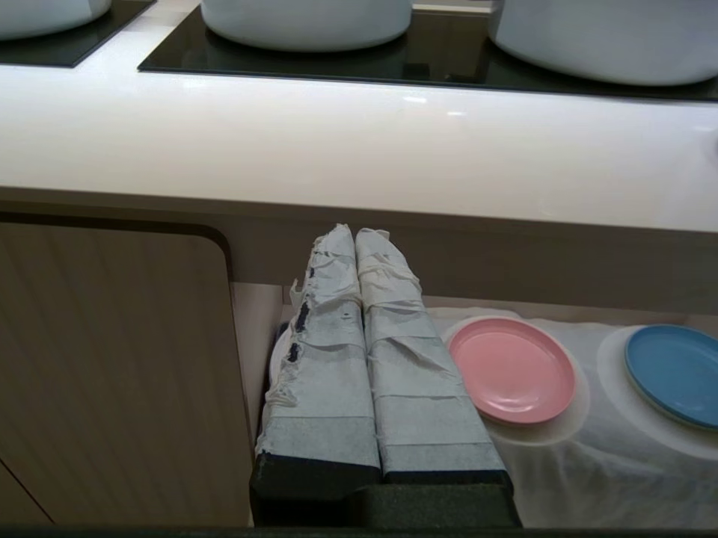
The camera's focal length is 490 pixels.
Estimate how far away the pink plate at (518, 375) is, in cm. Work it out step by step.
Physical span ≈ 19.5 cm
Endpoints: (493, 318), (539, 422)
Span in the image = √((539 - 493)² + (422 - 318)²) = 114 px
Depth = focal length × physical span / span in the image = 490 × 19.5 / 114 = 83.8 cm
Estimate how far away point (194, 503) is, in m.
0.851
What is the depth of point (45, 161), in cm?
45.9
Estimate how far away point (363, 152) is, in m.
0.490
